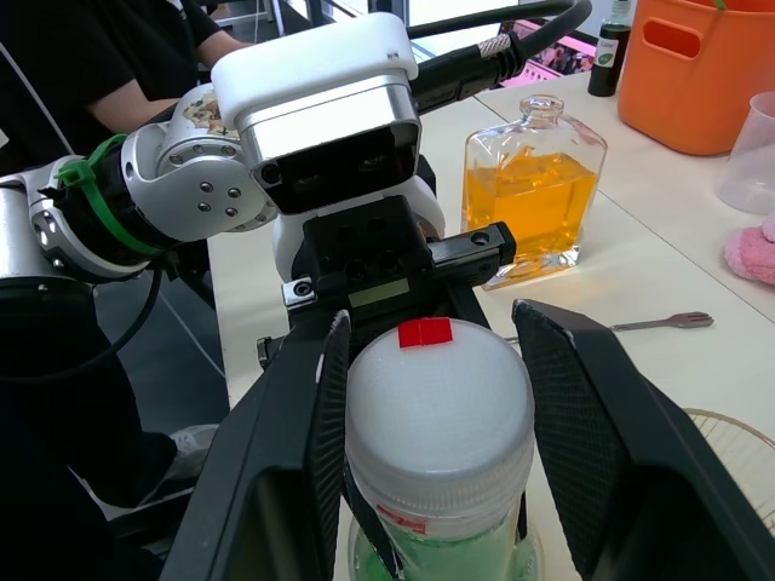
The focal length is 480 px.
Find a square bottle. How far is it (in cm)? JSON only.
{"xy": [533, 200], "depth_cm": 34.9}
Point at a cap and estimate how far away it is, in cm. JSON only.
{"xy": [438, 392], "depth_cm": 8.9}
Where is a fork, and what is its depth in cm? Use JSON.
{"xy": [661, 323], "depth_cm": 35.4}
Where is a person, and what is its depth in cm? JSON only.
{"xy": [121, 59], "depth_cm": 79.9}
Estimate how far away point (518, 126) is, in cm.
34.4
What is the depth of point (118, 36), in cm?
83.3
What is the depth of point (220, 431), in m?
0.063
